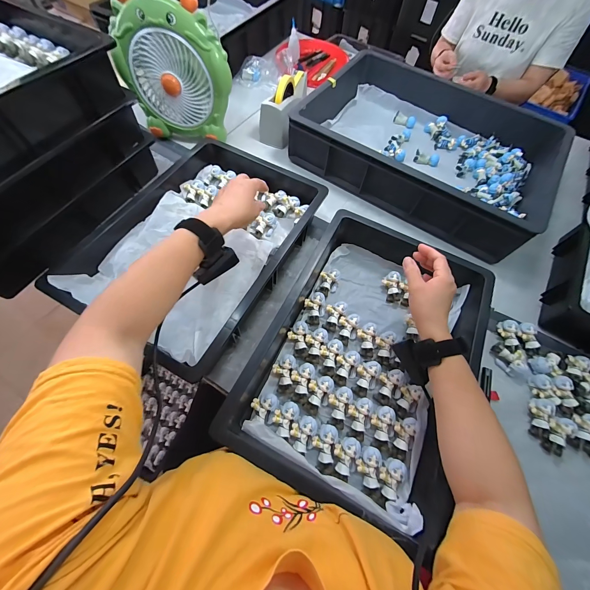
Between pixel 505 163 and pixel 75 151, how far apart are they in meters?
0.983

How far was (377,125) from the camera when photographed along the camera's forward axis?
785 mm

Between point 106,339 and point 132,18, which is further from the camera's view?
point 132,18

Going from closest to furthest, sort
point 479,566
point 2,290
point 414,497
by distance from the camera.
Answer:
1. point 479,566
2. point 414,497
3. point 2,290

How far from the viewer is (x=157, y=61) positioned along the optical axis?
2.016 ft

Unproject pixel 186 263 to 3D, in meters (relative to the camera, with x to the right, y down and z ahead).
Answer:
(-0.138, -0.041, 0.332)

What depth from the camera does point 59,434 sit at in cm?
19.8

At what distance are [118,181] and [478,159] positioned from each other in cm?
91.1

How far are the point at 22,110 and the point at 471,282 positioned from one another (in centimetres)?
79.3

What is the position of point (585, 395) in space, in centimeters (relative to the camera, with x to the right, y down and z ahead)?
(49.3, 17.0, 44.2)

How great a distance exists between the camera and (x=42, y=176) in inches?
17.68

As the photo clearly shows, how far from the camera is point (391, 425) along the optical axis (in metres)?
0.414

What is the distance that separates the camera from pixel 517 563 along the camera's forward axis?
0.730ft

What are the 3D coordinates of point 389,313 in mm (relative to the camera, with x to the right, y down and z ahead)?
(189, 38, 520)

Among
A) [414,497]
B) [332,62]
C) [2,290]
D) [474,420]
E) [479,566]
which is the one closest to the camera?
[479,566]

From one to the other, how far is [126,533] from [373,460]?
31.7 cm

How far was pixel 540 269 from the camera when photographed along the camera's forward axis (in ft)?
1.931

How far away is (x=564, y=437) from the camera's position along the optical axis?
0.408m

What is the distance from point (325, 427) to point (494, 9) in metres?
1.397

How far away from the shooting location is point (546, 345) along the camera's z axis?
19.21 inches

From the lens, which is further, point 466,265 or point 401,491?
point 466,265

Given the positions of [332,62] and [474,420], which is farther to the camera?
[332,62]

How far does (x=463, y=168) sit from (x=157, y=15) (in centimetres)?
78.6
